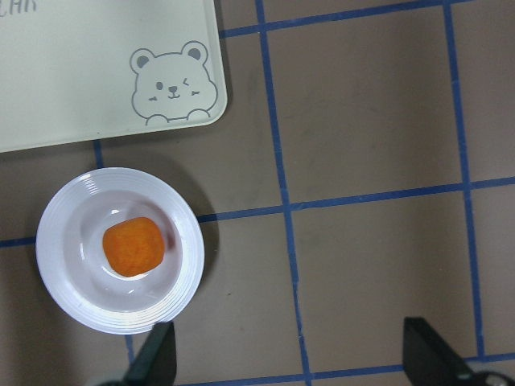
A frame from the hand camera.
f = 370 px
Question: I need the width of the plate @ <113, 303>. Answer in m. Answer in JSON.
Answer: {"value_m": 0.221}

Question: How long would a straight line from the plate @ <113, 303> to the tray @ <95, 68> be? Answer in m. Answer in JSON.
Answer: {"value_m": 0.315}

